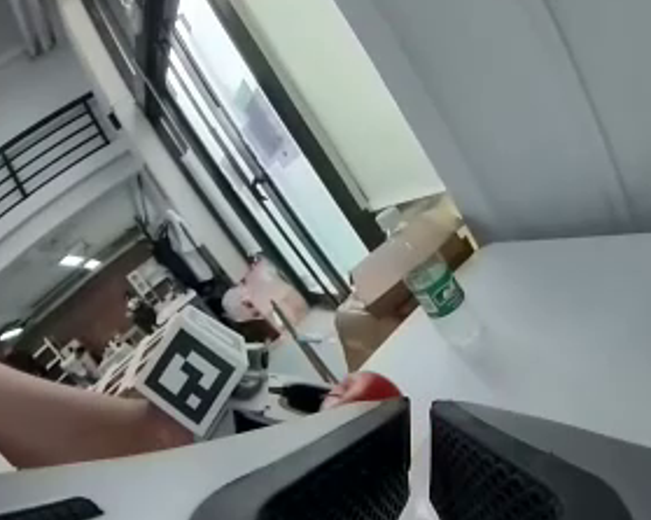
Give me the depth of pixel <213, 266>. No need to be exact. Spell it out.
Twelve feet
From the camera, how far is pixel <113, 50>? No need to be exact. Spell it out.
Eleven feet
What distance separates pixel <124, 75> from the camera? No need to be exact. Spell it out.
Eleven feet
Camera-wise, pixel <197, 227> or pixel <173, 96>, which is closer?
Pixel <173, 96>
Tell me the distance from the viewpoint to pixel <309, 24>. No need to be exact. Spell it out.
Four feet
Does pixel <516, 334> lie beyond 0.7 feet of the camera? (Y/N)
Y
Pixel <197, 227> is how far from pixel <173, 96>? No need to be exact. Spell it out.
Five feet
